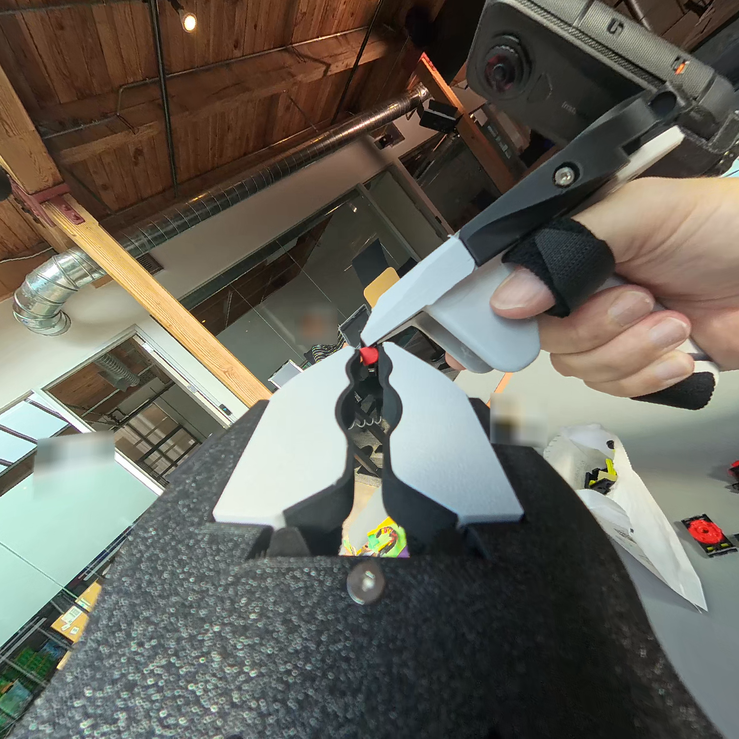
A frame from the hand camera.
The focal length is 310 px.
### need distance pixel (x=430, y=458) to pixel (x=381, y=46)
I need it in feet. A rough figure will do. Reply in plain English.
Best guess: 18 feet.

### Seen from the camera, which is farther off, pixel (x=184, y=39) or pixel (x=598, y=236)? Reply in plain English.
Pixel (x=184, y=39) is further away.

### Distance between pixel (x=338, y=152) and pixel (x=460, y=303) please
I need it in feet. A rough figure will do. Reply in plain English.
About 20 feet.

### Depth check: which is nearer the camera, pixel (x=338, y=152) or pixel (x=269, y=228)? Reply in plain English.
Pixel (x=269, y=228) is nearer.

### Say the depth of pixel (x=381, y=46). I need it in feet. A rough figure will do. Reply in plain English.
Maybe 13 feet.

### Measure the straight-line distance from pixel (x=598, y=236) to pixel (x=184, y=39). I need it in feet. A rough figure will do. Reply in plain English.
roughly 13 feet

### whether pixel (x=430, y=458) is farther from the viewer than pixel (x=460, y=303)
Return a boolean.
false

